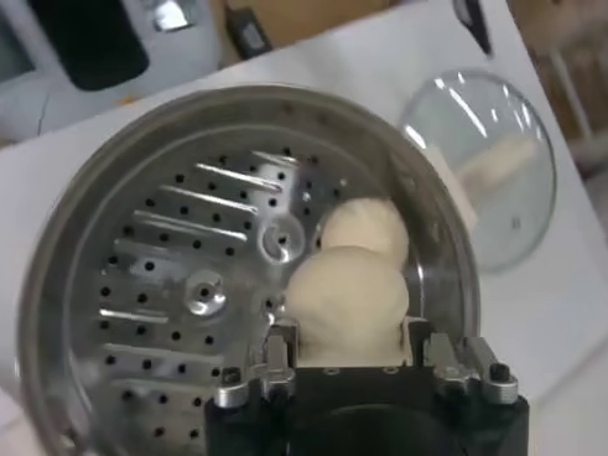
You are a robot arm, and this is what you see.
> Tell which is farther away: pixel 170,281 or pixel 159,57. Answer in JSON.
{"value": "pixel 159,57"}
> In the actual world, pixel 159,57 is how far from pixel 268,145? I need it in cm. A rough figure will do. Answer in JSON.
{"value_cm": 76}
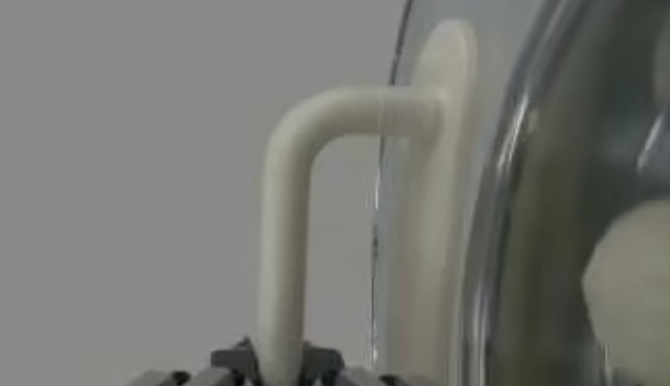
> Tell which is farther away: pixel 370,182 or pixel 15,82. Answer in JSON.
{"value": "pixel 370,182"}
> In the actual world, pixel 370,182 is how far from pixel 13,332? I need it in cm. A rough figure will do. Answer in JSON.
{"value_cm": 32}
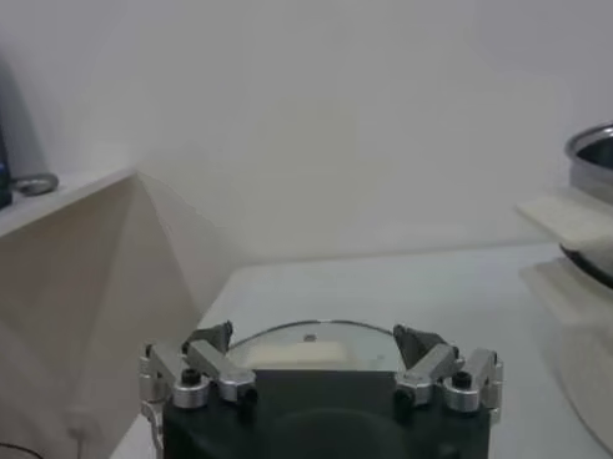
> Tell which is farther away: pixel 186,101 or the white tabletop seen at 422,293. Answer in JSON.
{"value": "pixel 186,101"}
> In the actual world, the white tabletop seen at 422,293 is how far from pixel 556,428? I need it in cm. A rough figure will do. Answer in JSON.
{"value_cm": 24}
